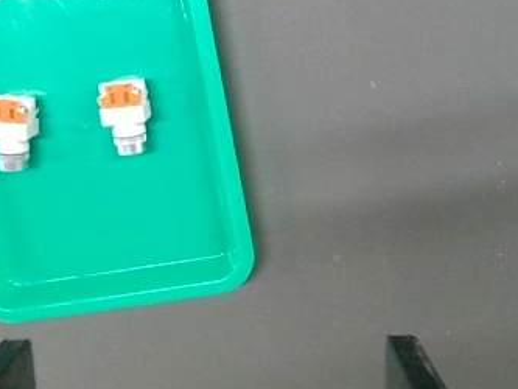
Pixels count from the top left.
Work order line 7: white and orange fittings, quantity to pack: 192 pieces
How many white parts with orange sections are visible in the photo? Two
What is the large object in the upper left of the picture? A green tray
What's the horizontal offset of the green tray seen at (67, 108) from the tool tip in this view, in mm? left: 151 millimeters
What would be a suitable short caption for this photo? Small connector-like parts in a green tray
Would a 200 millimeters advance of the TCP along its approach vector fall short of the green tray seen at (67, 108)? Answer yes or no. yes
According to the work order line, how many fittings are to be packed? The work order calls for 192 pieces to be packed.
